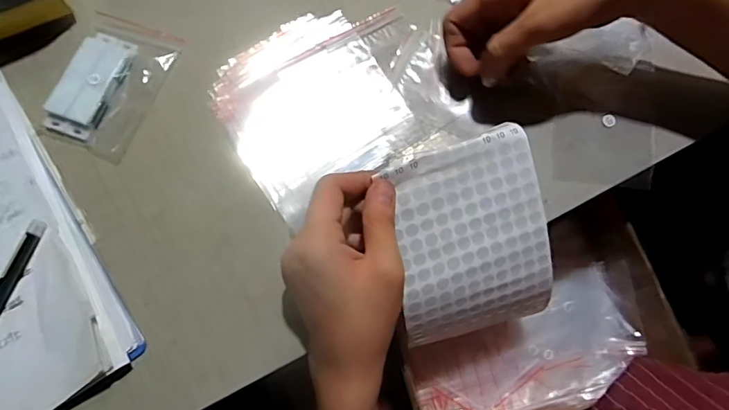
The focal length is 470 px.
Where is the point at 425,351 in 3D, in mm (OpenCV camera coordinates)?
(60, 145, 463)

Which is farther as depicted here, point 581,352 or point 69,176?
point 581,352

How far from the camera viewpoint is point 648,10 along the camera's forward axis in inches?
12.97

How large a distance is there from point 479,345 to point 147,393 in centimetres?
29.1

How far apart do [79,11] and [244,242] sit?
0.26 meters

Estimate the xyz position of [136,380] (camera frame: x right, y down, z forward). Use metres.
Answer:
(-0.161, 0.124, 0.331)

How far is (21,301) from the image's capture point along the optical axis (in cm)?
33.5

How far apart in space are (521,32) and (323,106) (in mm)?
157

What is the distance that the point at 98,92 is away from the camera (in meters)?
0.39

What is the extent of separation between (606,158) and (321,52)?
0.814 ft

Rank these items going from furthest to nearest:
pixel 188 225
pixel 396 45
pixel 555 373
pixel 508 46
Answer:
pixel 555 373, pixel 396 45, pixel 188 225, pixel 508 46

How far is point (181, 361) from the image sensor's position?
0.34 metres

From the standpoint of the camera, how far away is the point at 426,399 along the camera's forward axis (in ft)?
1.50

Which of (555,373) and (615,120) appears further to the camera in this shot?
(555,373)

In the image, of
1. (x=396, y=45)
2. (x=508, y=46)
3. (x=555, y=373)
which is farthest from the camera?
(x=555, y=373)

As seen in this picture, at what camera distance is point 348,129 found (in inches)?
14.72

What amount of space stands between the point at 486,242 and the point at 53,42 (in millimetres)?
400

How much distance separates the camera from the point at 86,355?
31.4 centimetres

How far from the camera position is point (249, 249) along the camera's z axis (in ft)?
1.16

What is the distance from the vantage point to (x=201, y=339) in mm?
341

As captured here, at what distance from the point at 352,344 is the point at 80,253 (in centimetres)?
21.8

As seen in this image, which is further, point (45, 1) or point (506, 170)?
point (45, 1)

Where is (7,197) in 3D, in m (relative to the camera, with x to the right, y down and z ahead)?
(-0.273, -0.006, 0.358)
